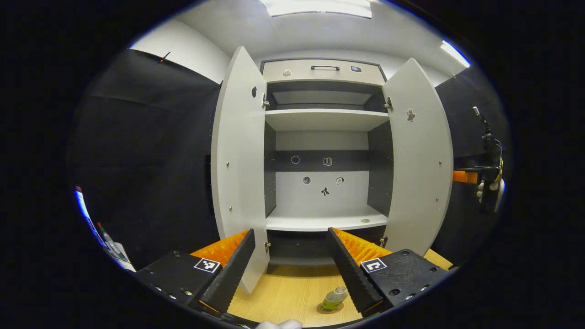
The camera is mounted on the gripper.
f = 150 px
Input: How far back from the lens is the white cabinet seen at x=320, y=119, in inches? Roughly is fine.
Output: Estimated at 21 in.
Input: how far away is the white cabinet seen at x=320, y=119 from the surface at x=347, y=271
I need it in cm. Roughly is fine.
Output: roughly 54 cm
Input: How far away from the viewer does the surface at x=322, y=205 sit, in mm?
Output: I'd say 676 mm.
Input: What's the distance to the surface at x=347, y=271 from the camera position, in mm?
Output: It's 77 mm away.
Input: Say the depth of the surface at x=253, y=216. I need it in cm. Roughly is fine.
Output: 37 cm, roughly.
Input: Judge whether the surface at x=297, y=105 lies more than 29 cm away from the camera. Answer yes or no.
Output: Yes
